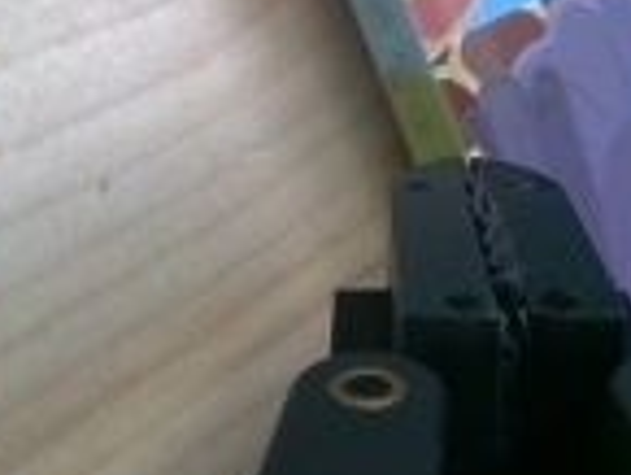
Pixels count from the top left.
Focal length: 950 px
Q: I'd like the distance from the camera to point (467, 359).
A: 0.078 meters
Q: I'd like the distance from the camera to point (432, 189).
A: 0.098 meters
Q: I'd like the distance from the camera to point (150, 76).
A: 0.120 meters
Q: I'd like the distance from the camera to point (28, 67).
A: 0.114 meters
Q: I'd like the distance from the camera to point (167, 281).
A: 0.115 meters
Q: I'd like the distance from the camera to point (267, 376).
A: 0.118 meters
